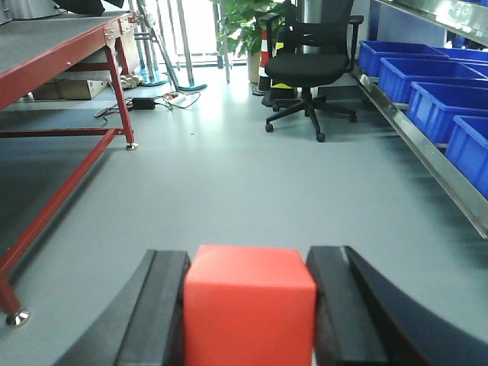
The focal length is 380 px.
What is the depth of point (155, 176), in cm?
211.1
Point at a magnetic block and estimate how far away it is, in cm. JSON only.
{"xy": [249, 296], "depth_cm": 8.8}
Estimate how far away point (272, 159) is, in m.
2.20
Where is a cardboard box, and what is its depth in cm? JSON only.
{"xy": [87, 89], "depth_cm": 323.9}
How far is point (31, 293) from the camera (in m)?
1.42
